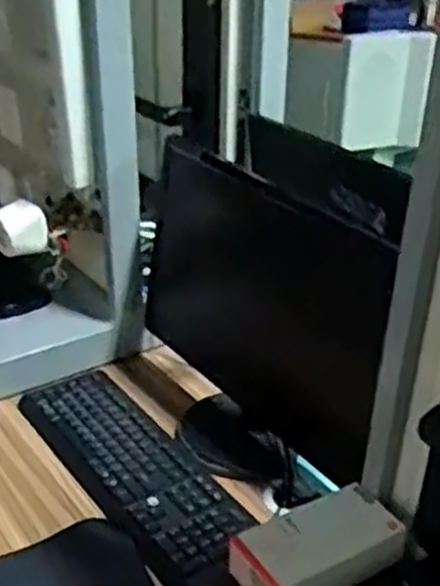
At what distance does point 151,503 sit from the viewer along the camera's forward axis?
101.8cm

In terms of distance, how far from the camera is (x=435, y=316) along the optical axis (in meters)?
0.694

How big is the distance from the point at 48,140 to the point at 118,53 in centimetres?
17.5

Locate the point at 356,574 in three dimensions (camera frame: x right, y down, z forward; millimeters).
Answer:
(132, 271, 750)

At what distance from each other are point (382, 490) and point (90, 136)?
2.266 ft

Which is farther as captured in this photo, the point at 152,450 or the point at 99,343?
the point at 99,343

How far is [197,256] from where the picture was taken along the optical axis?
4.496ft

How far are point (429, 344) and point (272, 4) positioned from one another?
78.8 centimetres

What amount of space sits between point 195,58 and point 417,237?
2.622ft

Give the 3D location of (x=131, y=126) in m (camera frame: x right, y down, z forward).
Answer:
(-0.129, -0.242, 1.222)

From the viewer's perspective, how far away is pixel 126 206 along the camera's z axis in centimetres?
127.3

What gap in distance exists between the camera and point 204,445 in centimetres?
112.4

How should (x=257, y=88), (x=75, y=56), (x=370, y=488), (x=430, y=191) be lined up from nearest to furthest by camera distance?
(x=430, y=191) → (x=370, y=488) → (x=75, y=56) → (x=257, y=88)

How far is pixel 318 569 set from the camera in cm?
72.5

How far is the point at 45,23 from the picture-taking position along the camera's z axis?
1.207m

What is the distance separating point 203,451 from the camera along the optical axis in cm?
111.3

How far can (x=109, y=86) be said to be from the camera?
3.848 ft

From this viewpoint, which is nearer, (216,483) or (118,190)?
(216,483)

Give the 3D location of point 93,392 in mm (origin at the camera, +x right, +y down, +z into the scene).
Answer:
(-191, 150, 1213)

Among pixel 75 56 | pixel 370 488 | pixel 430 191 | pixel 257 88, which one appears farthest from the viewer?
pixel 257 88

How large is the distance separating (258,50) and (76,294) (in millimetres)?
496

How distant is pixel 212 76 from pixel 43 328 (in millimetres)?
503

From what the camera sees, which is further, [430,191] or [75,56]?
[75,56]
